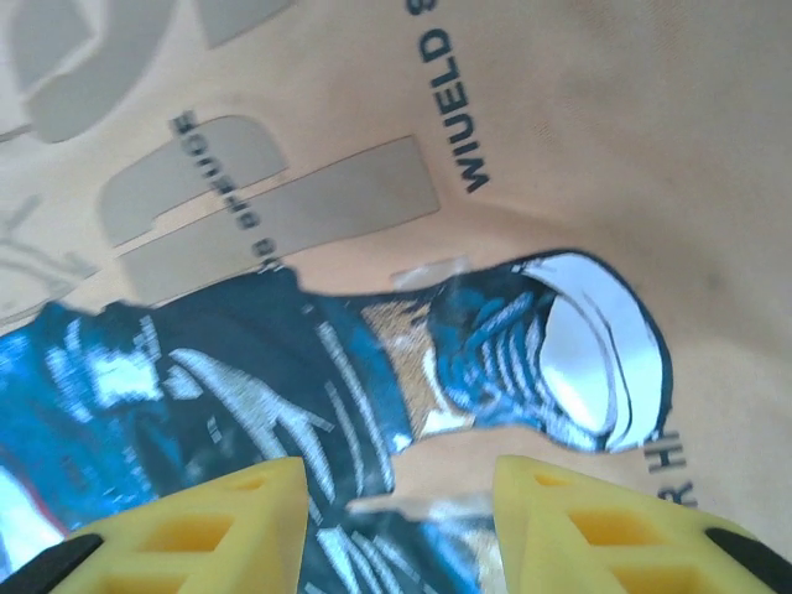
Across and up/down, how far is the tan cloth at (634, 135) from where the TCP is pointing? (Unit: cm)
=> Right 4.4 cm / up 6.0 cm.
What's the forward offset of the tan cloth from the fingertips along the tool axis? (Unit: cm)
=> 2.7 cm.
